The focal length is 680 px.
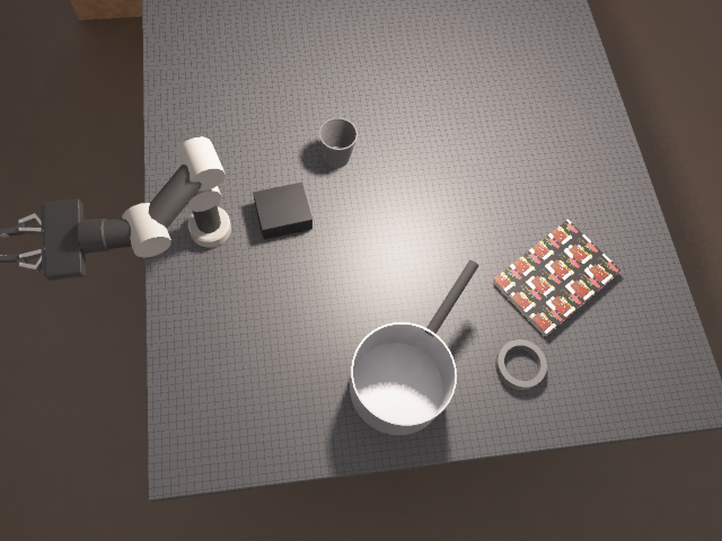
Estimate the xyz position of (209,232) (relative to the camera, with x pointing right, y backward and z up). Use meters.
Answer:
(-0.327, -1.466, 0.082)

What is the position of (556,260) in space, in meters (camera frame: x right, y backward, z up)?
(0.432, -1.514, 0.021)

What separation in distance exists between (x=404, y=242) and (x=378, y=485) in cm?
84.9

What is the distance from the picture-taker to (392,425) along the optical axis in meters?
1.266

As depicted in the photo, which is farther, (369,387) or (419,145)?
(419,145)

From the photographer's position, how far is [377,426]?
1.326 meters

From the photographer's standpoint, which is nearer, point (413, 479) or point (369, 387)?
point (369, 387)

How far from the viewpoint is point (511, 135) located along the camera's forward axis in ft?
5.476

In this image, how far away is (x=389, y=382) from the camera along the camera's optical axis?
1.394m

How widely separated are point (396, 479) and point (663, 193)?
142.3cm

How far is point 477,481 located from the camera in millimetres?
2038

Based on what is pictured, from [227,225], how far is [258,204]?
0.083 m

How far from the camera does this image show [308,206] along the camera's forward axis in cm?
149.7

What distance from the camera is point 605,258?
5.002 ft

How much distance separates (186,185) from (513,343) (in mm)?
731

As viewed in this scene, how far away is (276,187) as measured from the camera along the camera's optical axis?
1.511 m

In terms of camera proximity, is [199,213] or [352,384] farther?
[199,213]
